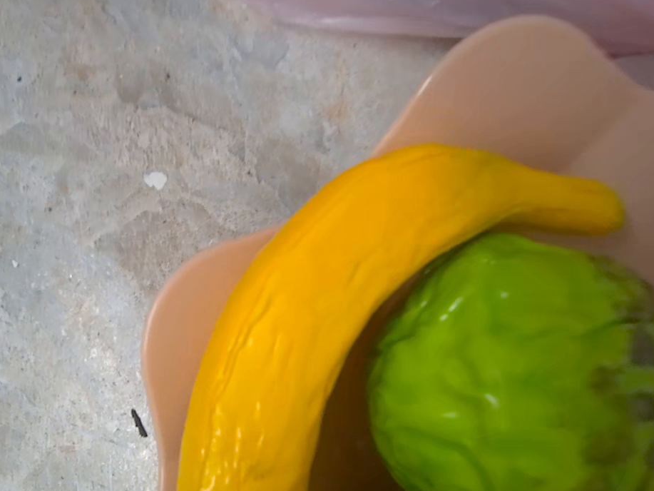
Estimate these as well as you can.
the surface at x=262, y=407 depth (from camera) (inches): 3.6
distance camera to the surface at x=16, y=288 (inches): 7.1
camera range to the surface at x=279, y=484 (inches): 3.4
